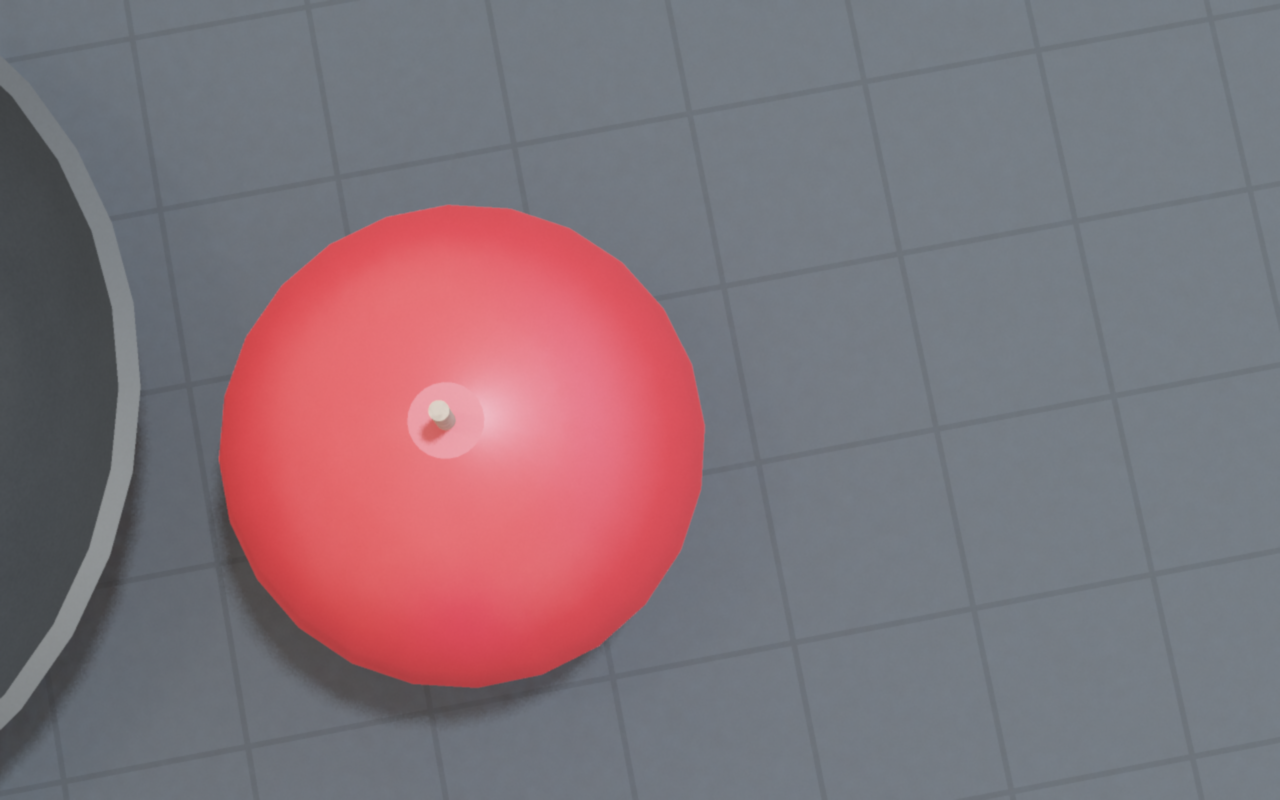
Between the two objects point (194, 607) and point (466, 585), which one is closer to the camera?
point (466, 585)

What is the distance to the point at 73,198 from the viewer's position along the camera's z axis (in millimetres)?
291

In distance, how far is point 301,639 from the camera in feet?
1.039

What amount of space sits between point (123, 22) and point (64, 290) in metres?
0.051

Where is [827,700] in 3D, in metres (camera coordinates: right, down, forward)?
(0.029, 0.046, 0.316)

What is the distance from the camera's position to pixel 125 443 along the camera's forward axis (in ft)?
0.937

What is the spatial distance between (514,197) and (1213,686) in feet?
0.430

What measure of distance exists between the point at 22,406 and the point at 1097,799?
172mm

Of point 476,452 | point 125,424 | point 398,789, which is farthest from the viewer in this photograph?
point 398,789

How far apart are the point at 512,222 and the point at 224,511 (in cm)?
7.4

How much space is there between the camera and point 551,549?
263mm

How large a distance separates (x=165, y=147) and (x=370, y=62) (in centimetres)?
3.5

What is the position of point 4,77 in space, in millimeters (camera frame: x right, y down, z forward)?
(-89, -45, 292)

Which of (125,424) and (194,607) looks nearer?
(125,424)

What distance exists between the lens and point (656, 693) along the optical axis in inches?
12.45

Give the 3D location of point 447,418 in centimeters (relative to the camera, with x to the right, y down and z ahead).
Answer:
(-2.3, 0.2, 25.0)

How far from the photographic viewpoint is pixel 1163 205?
1.071ft

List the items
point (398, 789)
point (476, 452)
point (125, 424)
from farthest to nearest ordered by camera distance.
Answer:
point (398, 789), point (125, 424), point (476, 452)

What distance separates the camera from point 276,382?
267 millimetres

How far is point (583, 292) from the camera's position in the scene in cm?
27.0

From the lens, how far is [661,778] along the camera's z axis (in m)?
0.315

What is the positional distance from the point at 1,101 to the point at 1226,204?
0.186 m

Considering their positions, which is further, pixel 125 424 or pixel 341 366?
pixel 125 424
